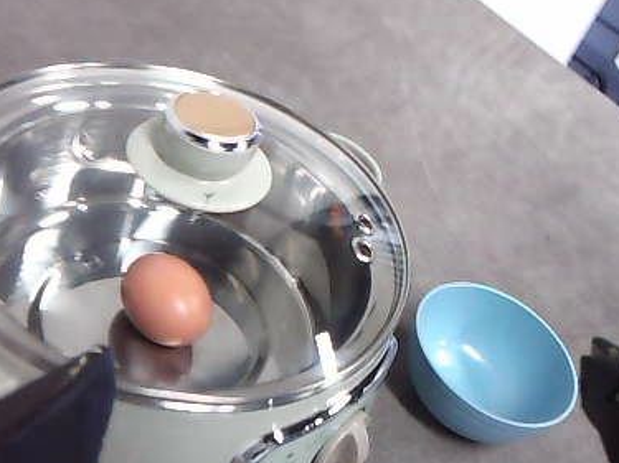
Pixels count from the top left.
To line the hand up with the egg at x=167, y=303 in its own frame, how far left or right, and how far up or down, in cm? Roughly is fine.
10 cm left, then 12 cm down
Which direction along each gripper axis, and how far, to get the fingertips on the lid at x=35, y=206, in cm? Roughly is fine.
17 cm left, then 7 cm down, then 26 cm forward
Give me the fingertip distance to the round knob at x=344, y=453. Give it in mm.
~246 mm
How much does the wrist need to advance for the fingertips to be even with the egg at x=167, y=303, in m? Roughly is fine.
~0.25 m
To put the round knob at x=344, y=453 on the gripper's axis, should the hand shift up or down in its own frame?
down
